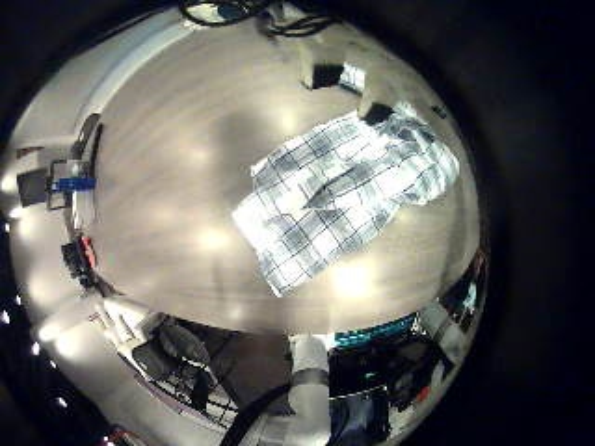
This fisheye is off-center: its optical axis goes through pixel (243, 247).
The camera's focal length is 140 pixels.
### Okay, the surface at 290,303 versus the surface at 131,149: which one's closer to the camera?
the surface at 290,303

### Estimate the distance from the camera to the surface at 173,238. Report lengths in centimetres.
30.8 centimetres

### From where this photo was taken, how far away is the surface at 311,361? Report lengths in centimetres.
25.4 centimetres

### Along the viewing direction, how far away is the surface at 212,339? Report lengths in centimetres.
153.2 centimetres

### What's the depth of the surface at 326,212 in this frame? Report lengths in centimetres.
17.0 centimetres

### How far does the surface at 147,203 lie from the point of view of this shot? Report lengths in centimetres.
31.6 centimetres

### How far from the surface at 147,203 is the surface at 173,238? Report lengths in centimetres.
13.2 centimetres

